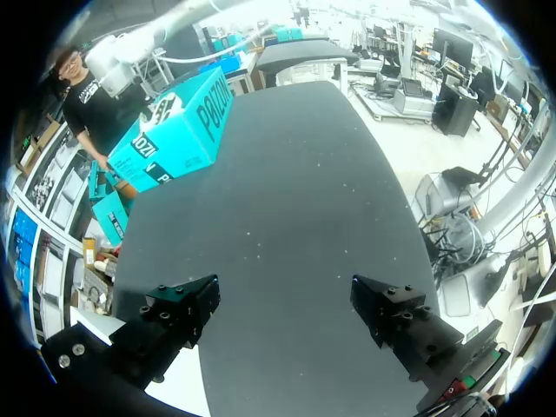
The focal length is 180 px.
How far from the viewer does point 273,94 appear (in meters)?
0.55

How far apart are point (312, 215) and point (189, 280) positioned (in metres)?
0.24

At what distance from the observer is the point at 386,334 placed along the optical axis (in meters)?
0.06

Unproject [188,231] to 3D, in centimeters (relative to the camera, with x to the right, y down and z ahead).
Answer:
(-18.1, 3.5, 32.4)

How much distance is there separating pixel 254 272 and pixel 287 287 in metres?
0.06

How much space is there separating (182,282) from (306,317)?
21.6 cm

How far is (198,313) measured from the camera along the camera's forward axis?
75 mm

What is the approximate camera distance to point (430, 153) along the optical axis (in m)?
1.15

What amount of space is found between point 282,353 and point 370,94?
7.651 ft

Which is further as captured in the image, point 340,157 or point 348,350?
point 340,157

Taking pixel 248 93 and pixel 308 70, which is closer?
pixel 248 93

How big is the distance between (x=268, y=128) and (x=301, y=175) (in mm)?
191

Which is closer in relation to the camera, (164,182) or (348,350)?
(348,350)

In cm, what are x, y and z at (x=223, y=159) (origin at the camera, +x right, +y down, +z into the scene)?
(-13.8, -12.7, 40.6)

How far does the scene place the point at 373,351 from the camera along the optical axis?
0.570 ft

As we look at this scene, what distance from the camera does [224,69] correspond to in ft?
3.37

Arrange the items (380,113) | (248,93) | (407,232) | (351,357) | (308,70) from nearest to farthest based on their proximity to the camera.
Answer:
(351,357), (407,232), (248,93), (380,113), (308,70)

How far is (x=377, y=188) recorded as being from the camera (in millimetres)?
295

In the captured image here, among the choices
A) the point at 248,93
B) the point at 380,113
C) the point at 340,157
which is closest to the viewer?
the point at 340,157

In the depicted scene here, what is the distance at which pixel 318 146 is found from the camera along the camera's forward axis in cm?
37.0

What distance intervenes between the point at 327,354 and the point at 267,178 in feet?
1.04

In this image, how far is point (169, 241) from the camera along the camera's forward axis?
0.32 meters

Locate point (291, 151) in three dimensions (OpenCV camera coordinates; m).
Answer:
(0.020, -0.131, 0.376)
